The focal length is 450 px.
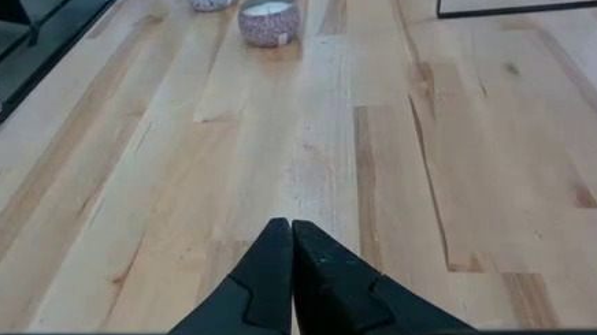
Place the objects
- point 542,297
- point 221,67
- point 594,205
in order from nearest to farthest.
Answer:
point 542,297
point 594,205
point 221,67

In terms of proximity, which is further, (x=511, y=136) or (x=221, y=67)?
(x=221, y=67)

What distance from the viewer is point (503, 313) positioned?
219 mm

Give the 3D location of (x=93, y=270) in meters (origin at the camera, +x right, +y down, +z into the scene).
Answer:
(-0.122, 0.061, 0.255)

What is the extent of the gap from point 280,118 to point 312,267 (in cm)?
27.9

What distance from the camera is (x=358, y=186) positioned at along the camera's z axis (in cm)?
29.1

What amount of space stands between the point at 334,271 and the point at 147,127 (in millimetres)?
319

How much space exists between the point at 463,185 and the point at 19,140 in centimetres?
35.6

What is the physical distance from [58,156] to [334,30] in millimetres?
292

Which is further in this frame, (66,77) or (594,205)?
(66,77)

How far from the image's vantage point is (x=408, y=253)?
0.248m

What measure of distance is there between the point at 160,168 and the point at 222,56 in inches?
6.74

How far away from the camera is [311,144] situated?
0.327 meters

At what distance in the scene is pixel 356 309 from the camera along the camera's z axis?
6.6 centimetres

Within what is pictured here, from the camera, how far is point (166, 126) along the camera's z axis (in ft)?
1.190

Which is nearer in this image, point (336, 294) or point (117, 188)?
point (336, 294)

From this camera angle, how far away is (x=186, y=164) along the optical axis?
323mm

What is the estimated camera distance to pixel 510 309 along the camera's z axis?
0.220m

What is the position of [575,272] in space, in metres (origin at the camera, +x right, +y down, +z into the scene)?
(0.137, 0.052, 0.233)

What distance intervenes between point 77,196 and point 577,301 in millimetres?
305

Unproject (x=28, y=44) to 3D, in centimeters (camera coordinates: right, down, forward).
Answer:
(-167.5, -76.5, 259.7)

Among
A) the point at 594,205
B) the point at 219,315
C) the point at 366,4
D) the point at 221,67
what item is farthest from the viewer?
the point at 366,4

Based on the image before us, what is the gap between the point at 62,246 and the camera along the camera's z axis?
10.68 inches
